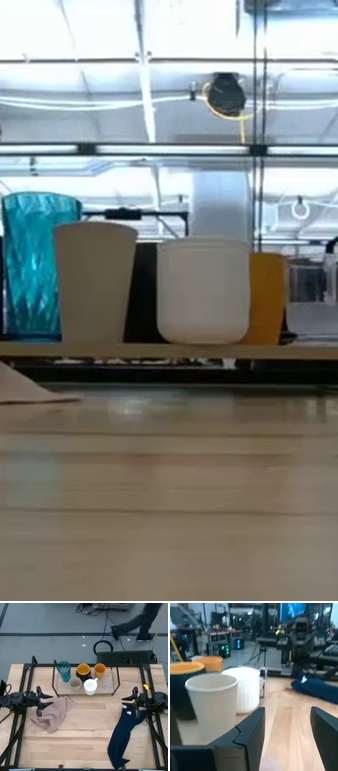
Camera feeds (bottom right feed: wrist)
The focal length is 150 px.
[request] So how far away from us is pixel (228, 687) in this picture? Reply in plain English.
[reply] Maybe 0.237m.
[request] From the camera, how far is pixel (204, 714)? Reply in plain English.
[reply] The camera is 0.249m from pixel (204, 714).
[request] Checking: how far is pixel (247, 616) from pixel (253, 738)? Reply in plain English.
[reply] About 5.744m.
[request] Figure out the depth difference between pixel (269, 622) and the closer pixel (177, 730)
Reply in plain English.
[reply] My estimate is 1.062m.
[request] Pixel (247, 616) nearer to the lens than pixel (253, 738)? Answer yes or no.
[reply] no
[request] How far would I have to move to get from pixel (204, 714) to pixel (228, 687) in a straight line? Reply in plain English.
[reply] Somewhere around 0.059m.
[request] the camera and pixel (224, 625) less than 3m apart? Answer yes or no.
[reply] no
